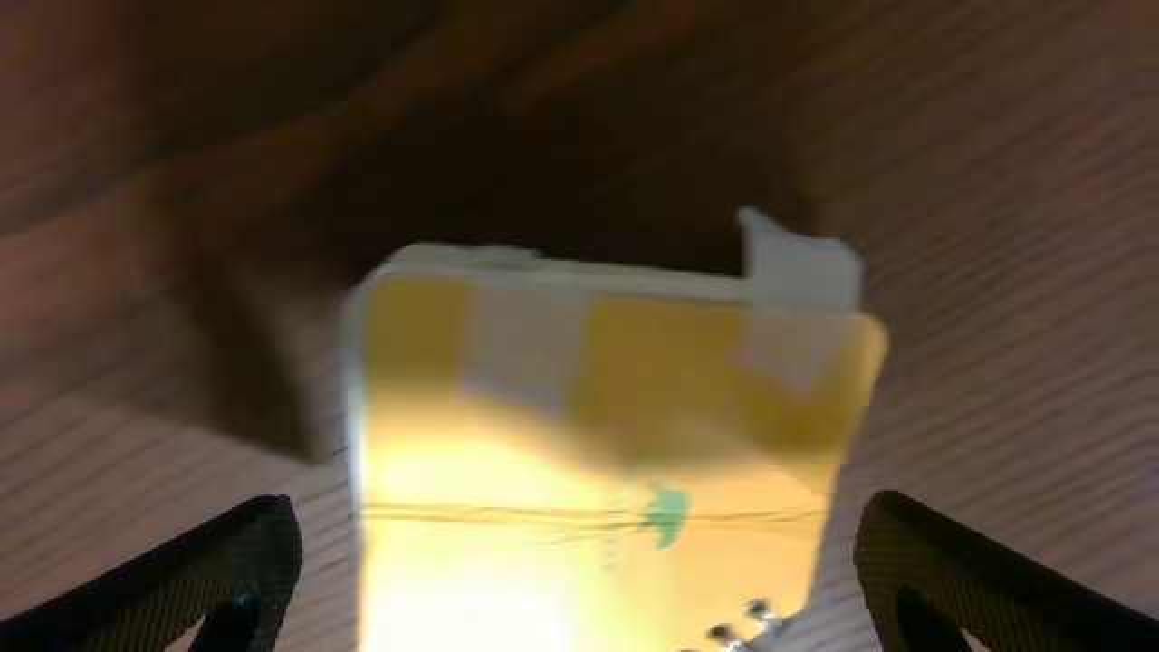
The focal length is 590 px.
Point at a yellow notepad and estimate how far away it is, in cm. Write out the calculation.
Pixel: (589, 513)
Edge pixels: (357, 462), (841, 462)
Size in the image = 841 - 357 = 484 px
Physical size: about 7.8 cm
Depth = focal length * physical size / size in the image = 590 * 7.8 / 484 = 9.5 cm
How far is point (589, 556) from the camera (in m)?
0.100
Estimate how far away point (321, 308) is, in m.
0.102
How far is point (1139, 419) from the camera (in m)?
0.122
